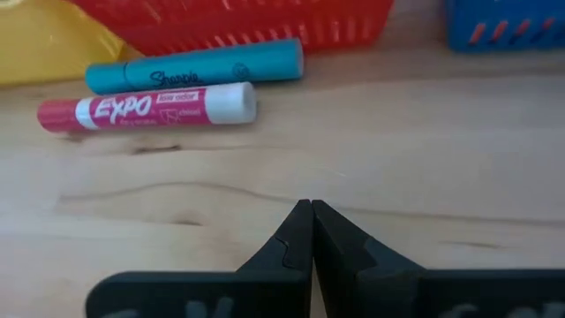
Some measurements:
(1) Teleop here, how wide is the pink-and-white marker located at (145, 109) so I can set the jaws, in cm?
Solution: 1.5 cm.
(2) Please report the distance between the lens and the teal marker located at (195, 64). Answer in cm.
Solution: 13.2 cm.
